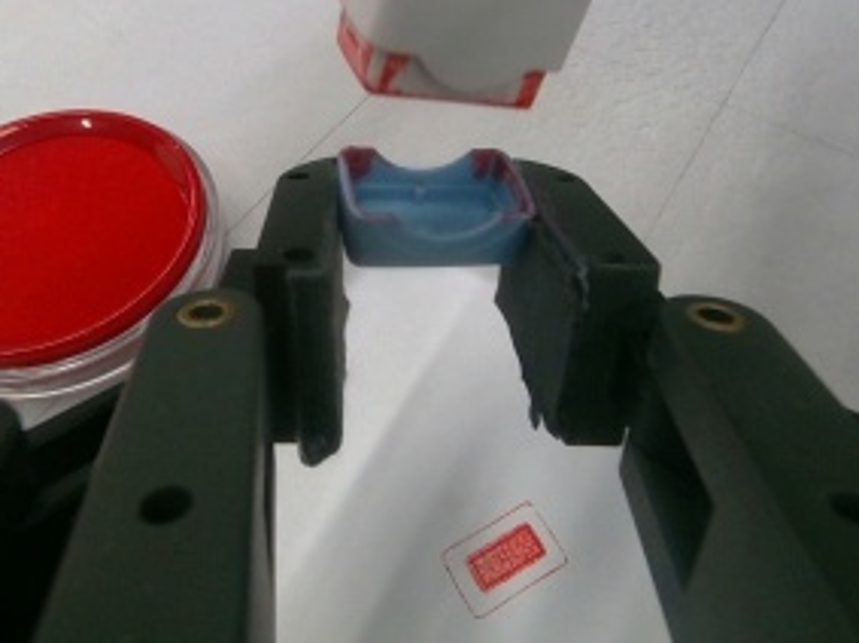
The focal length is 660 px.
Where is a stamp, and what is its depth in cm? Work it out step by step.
Pixel: (505, 556)
Edges: (459, 587), (549, 531)
Size in the image = √((549 - 459)² + (587 - 531)²) = 106 px
Actual size ≈ 2.1 cm
Depth = focal length · actual size / size in the image = 660 · 2.1 / 106 = 13.1 cm
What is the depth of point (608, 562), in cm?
12.9
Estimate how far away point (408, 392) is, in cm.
14.9
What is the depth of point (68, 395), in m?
0.148
